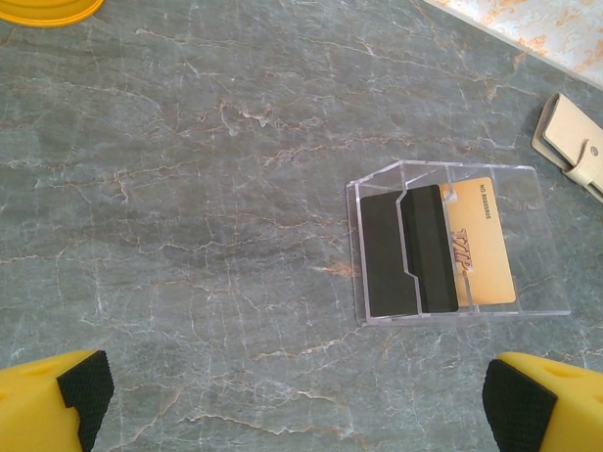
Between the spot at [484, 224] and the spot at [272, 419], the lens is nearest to the spot at [272, 419].
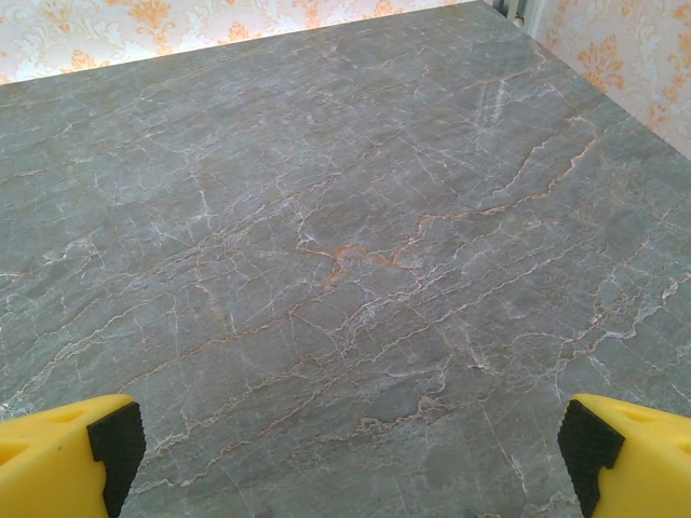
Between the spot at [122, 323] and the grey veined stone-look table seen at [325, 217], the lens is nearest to the spot at [122, 323].
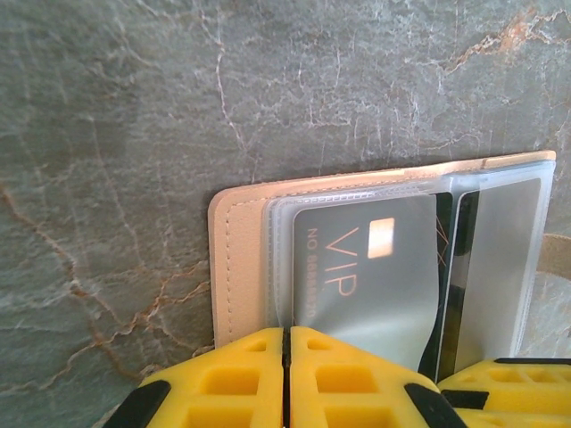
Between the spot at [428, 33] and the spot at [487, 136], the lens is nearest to the spot at [428, 33].
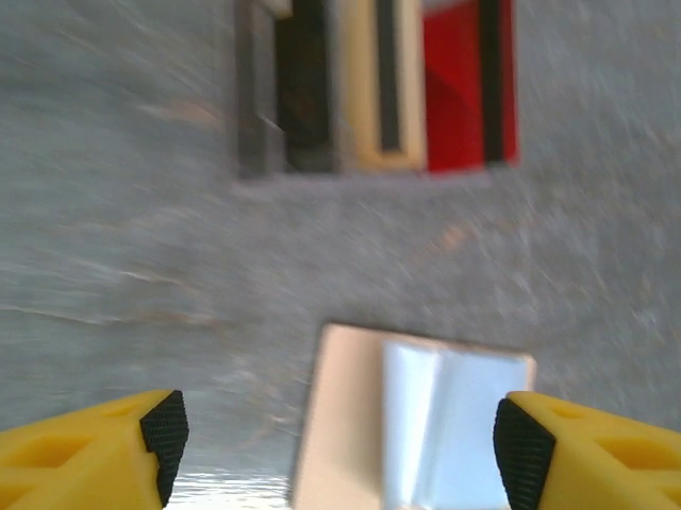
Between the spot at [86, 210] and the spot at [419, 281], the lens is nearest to the spot at [86, 210].
